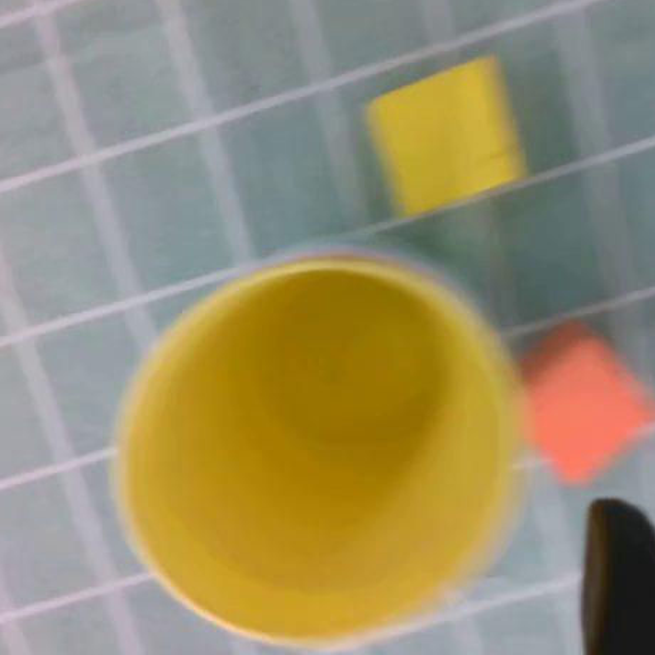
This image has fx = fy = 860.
Operator: How much jaw opening does the orange block located at (590, 406) require?
Robot: About 1.5 inches
Operator: Find the depth of the yellow cup located at (325, 406).
Robot: About 11.8 inches
Operator: I'd like to know the distance between the yellow cup located at (325, 406) and the orange block located at (590, 406).
Robot: About 3.6 inches
Operator: How far does the orange block located at (590, 406) lie from the point of view of this shot?
Robot: About 11.4 inches
